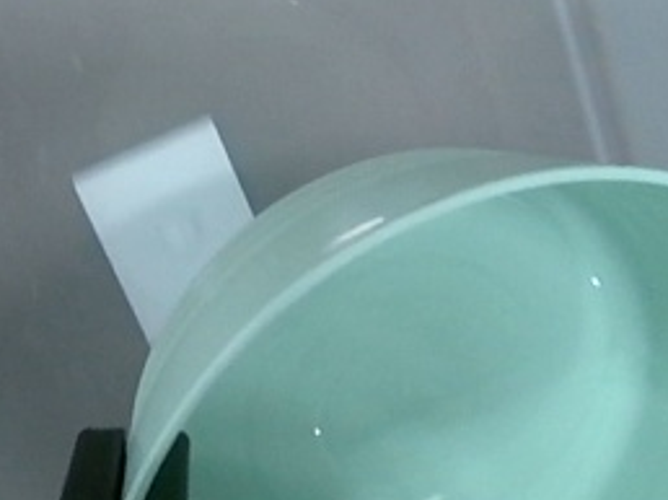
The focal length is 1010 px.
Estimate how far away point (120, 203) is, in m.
0.229
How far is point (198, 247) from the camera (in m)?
0.232
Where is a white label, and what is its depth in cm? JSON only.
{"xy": [167, 211], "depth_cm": 23.0}
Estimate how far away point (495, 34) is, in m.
0.233
